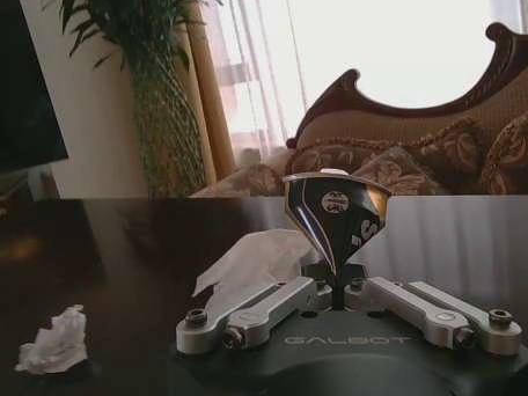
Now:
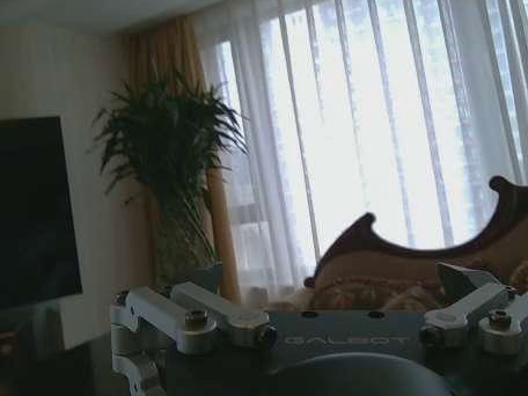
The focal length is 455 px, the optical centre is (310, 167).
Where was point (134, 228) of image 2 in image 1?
[120, 92]
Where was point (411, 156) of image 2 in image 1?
[408, 3]
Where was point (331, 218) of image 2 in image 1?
[321, 75]
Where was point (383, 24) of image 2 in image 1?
out of view
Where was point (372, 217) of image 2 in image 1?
[356, 73]
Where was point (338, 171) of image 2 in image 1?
[328, 23]
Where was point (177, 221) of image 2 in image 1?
[152, 83]
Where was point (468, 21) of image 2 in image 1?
out of view
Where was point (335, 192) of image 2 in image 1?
[324, 47]
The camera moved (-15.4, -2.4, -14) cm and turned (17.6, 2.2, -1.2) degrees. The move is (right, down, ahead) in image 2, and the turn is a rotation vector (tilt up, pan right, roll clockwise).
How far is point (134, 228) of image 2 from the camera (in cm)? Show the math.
Same point in image 1: (120, 92)
Lens distortion: small
Without the rotation = (120, 92) rotated by (-17.6, -2.2, 1.2) degrees = (100, 229)
Parallax in x = 100 - 134 = -34 px
Pixels from centre = 100 - 310 = -210 px
Depth = (focal length × move right - pixels from centre × move ahead) / parallax = (455 × (-15.4) - (-210) × (-14)) / (-34) = (-7007 - 2940) / (-34) = -9947 / (-34) = 292.6 cm
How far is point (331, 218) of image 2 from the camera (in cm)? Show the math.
Same point in image 1: (321, 75)
Lens distortion: small
Without the rotation = (321, 75) rotated by (-17.6, -2.2, 1.2) degrees = (304, 216)
Parallax in x = 304 - 331 = -27 px
Pixels from centre = 304 - 310 = -6 px
Depth = (focal length × move right - pixels from centre × move ahead) / parallax = (455 × (-15.4) - (-6) × (-14)) / (-27) = (-7007 - 84) / (-27) = -7091 / (-27) = 262.6 cm
